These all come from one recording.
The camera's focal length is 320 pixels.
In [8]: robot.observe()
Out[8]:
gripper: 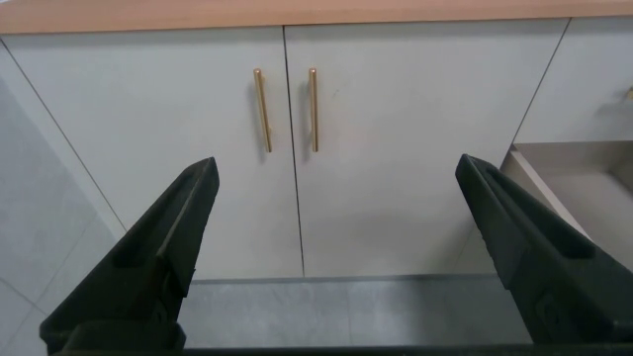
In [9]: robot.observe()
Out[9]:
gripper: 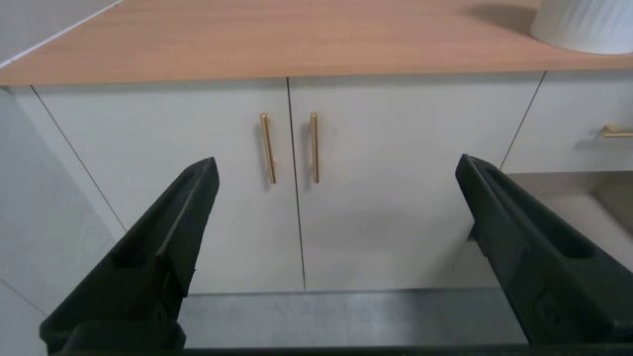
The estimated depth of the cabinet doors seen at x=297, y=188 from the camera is 66.6 cm.
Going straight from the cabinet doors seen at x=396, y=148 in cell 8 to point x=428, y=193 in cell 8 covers 15.3 cm.
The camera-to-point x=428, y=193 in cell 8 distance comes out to 69.3 cm.
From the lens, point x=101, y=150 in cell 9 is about 57.5 cm away.
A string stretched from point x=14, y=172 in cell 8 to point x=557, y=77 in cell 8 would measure 87.7 cm.
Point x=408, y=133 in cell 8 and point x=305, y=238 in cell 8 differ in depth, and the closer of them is point x=408, y=133 in cell 8.
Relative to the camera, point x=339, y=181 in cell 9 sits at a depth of 65.7 cm.
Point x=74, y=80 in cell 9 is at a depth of 47.6 cm.
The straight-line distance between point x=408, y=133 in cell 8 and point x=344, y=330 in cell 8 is 62.0 cm.
